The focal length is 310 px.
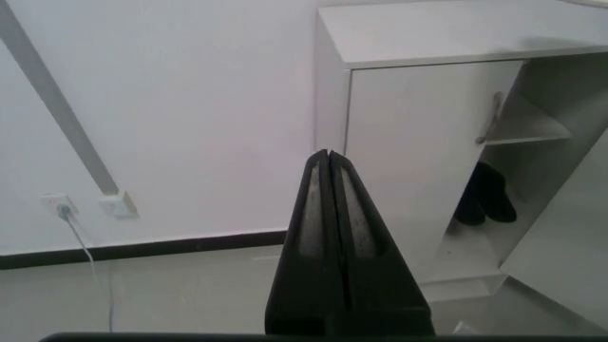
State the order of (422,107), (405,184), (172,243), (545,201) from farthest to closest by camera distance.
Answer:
(172,243) > (545,201) > (405,184) > (422,107)

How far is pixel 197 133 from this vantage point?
2.413 feet

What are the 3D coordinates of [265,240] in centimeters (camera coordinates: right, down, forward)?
(-12.1, 21.4, 102.6)

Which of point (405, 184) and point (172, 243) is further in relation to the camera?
point (172, 243)

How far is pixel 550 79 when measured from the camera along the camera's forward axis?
0.648 metres

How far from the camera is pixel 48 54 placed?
59.0cm

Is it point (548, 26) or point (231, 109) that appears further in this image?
point (231, 109)

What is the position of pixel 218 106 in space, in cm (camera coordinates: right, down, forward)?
(-18.5, -15.1, 69.6)

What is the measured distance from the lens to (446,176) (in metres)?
0.535

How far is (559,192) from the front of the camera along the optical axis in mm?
627

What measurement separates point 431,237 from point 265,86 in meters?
0.477

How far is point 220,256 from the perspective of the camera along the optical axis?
40.04 inches

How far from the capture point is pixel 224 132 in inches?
29.16

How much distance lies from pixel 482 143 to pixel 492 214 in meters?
0.292

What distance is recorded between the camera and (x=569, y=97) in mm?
607

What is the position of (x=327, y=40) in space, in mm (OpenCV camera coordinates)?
(37, -204, 474)

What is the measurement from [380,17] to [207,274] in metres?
0.847

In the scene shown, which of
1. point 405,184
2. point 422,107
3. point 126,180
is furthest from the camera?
point 126,180

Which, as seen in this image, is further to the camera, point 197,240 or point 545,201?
point 197,240

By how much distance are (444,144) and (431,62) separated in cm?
14.8

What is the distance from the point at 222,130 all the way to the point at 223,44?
20.0 cm

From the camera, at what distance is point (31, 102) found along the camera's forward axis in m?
0.646

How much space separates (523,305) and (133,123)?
1.153 m
